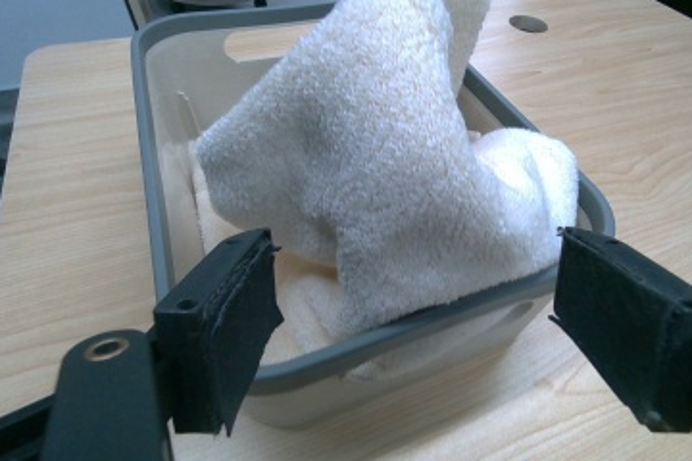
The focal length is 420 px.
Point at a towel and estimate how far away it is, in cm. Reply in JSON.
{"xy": [416, 208], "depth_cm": 11.7}
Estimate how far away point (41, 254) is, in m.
0.257
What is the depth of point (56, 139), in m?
0.326
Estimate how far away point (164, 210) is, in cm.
17.8
